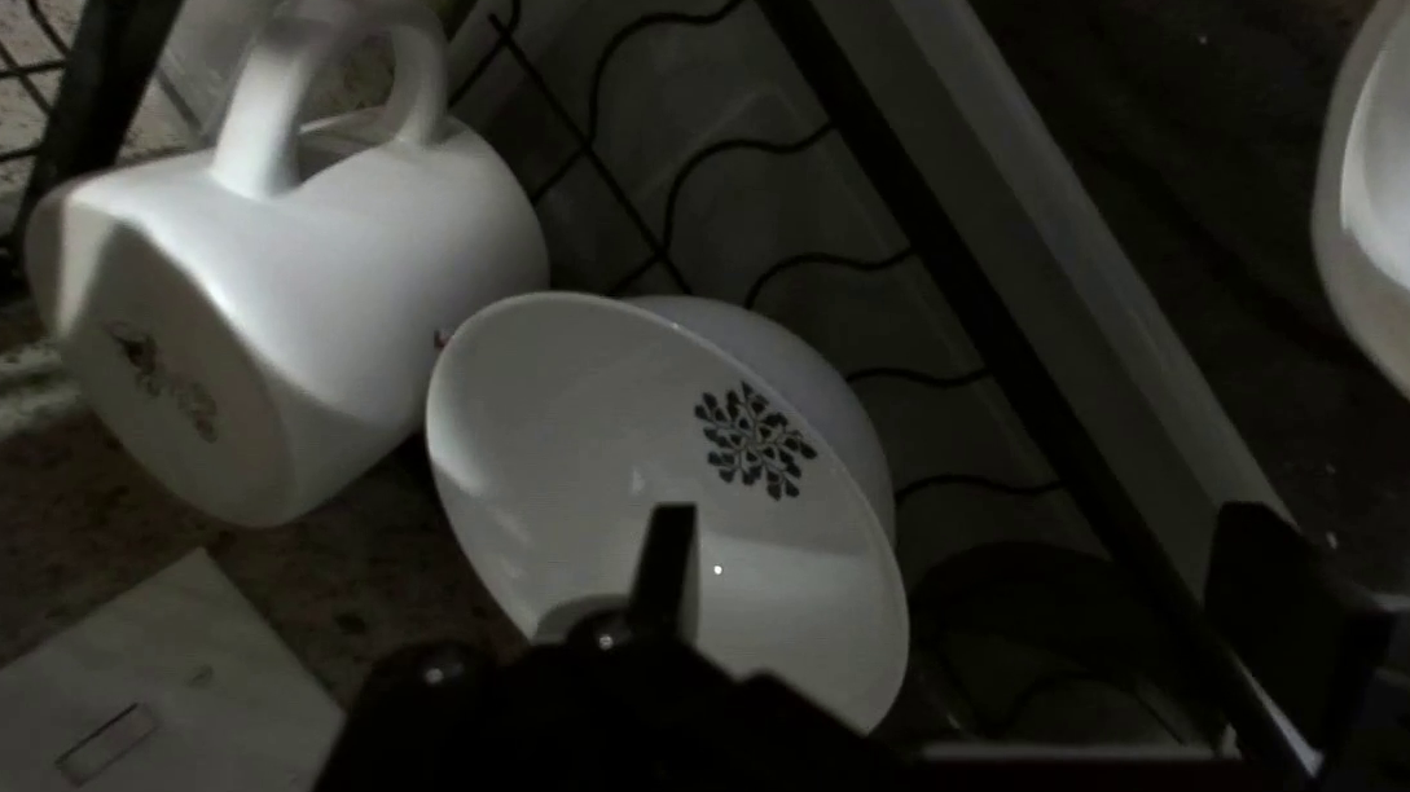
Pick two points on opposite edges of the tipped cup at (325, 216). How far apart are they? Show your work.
Real size: about 13.2 cm
Edge pixels: (111, 431), (447, 95)
Size in the image = sqrt((447 - 111)^2 + (431 - 95)^2) = 475 px
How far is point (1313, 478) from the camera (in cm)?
27.1
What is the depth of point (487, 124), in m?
0.29
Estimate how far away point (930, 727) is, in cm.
32.5
